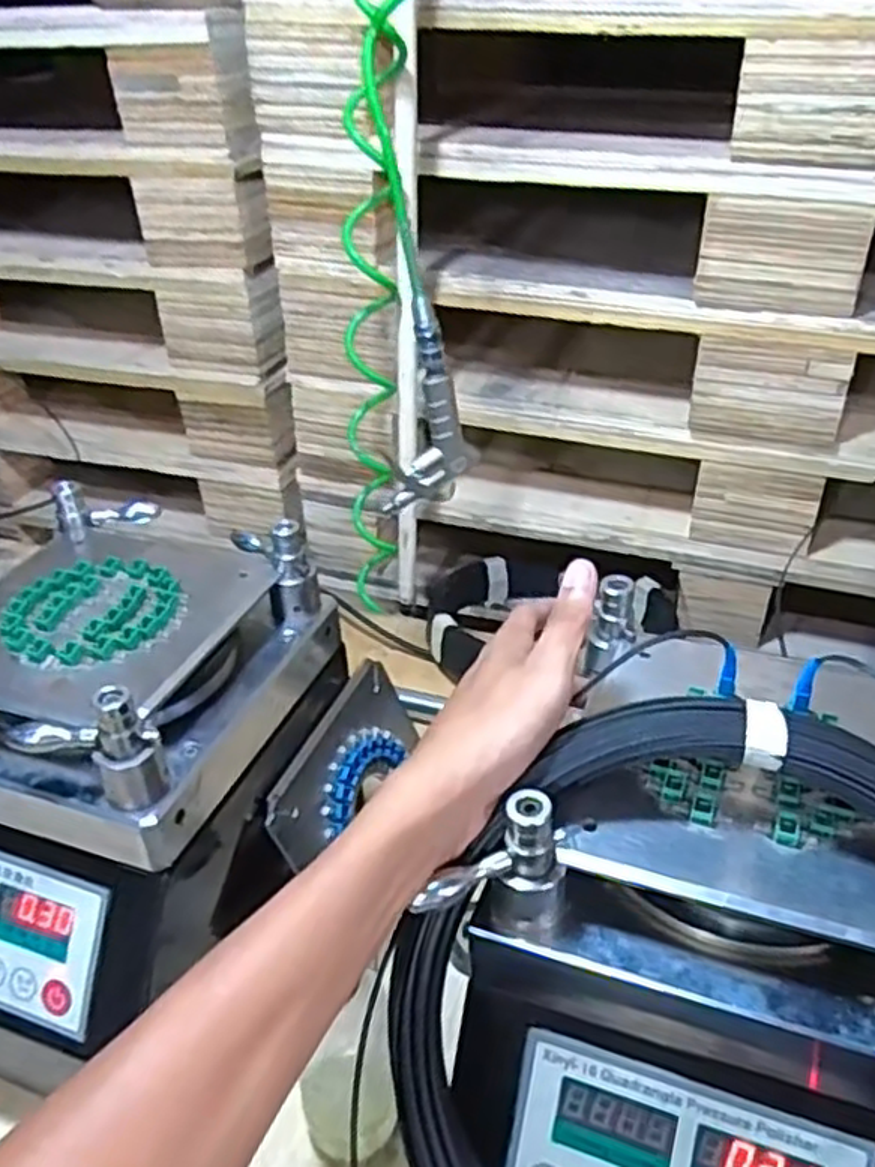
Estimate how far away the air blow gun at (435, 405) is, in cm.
75.0
